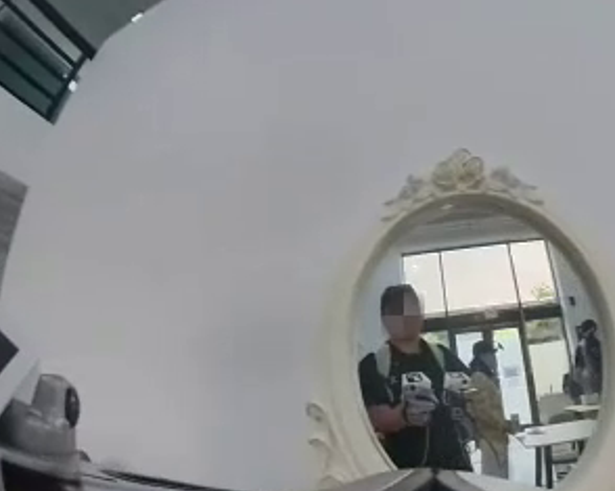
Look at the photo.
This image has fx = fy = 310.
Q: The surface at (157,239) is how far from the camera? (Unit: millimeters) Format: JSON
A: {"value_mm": 768}
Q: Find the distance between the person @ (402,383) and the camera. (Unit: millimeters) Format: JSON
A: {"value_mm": 465}
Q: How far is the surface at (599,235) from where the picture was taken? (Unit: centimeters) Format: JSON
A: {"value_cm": 37.8}
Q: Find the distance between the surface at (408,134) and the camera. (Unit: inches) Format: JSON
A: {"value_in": 24.3}
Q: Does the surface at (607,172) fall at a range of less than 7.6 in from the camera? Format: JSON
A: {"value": false}
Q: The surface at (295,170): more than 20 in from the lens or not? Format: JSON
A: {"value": true}
